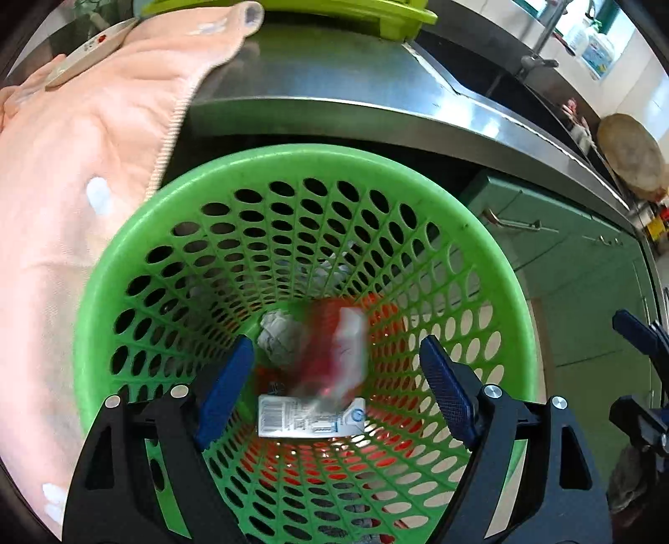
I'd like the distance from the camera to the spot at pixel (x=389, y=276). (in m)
The camera is 0.236 m from the spot at pixel (x=389, y=276).
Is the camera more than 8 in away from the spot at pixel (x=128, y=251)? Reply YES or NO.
NO
